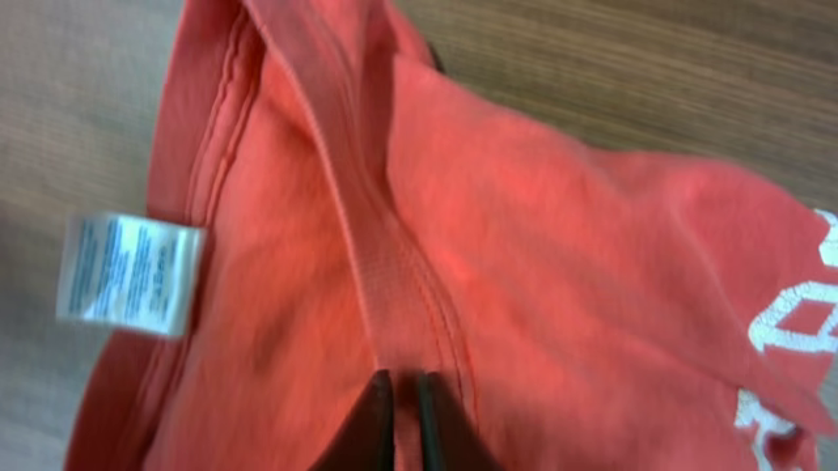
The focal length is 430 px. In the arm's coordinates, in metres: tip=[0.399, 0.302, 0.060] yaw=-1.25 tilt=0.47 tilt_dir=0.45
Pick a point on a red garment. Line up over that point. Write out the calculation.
Red garment: pixel (519, 261)
Going straight down, the gripper lands at: (426, 335)
Gap right in the picture ≈ 0.032 m
Gap up in the picture ≈ 0.027 m
Picture right, in the arm's axes = (cos(yaw), sin(yaw)) = (cos(-1.25), sin(-1.25)) = (0.315, -0.949)
Picture up, in the arm's axes = (-sin(yaw), cos(yaw)) = (0.949, 0.315)
Move = gap right * picture right + gap up * picture up = 0.032 * (0.315, -0.949) + 0.027 * (0.949, 0.315) = (0.036, -0.022) m
New position = tip + move = (0.399, 0.302) + (0.036, -0.022) = (0.435, 0.280) m
Length of the move = sqrt(0.036^2 + (-0.022)^2) = 0.042 m
Lined up before the move (within 0.02 m)? 0.042 >= 0.02, so no
